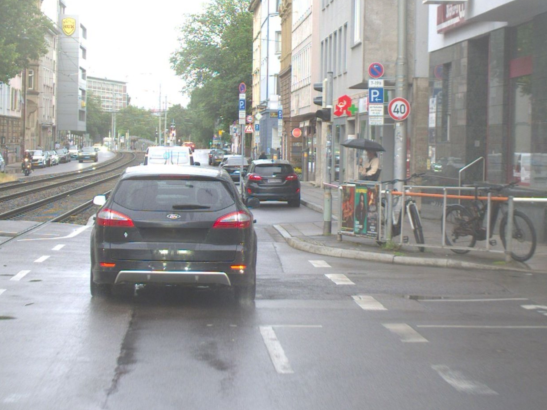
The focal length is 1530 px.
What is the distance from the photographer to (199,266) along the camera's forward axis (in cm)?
1545

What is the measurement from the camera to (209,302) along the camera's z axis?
15.6 metres

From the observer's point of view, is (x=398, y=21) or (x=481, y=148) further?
(x=398, y=21)

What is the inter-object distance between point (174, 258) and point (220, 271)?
19.3 inches

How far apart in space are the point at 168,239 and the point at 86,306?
1.08m

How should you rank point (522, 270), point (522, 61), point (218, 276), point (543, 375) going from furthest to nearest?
point (522, 61) → point (522, 270) → point (218, 276) → point (543, 375)

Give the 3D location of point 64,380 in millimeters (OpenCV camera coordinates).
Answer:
(-1511, 1261, 11013)

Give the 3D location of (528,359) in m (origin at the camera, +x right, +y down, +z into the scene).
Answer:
(2.04, 1.23, 12.34)

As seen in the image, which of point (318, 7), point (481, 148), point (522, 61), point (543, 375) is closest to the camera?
point (543, 375)

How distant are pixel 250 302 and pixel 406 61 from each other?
25.4 meters

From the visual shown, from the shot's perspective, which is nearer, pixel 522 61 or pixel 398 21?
pixel 522 61

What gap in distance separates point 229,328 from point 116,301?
126cm

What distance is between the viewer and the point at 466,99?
115ft

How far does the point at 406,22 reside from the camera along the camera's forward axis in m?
40.3

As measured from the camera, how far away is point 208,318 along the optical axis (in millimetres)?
15645

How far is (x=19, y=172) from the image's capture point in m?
73.4

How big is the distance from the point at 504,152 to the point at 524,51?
2.80m

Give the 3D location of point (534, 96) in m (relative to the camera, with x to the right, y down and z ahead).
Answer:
(4.84, -2.00, 28.52)

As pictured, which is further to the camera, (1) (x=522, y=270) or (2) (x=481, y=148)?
(2) (x=481, y=148)

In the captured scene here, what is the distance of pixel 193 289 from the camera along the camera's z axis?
16.2 metres

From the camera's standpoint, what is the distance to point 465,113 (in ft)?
116

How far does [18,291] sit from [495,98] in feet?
55.3

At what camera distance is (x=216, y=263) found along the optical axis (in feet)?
50.3
